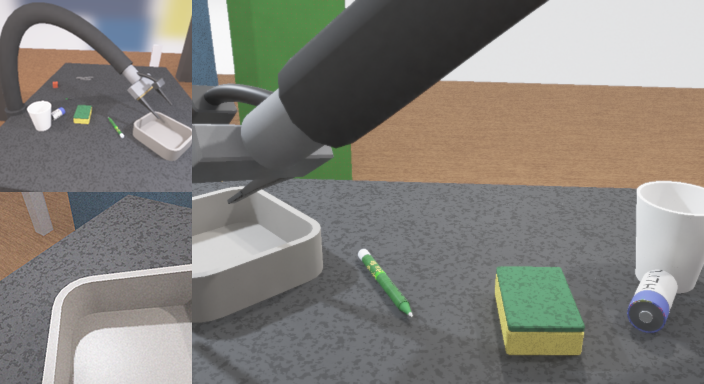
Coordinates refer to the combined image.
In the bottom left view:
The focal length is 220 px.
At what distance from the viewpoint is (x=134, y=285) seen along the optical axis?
7.66 inches

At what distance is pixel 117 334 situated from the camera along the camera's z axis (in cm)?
20.0

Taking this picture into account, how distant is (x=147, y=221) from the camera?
331 mm

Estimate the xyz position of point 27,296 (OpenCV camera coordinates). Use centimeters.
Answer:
(-8.2, 1.0, 25.3)

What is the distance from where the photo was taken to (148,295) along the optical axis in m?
0.20

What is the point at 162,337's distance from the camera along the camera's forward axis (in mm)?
193

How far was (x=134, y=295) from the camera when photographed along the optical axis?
0.669 feet

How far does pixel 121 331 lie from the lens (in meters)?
0.20

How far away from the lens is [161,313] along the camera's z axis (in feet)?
0.69

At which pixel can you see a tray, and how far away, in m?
(144, 380), 0.168 m
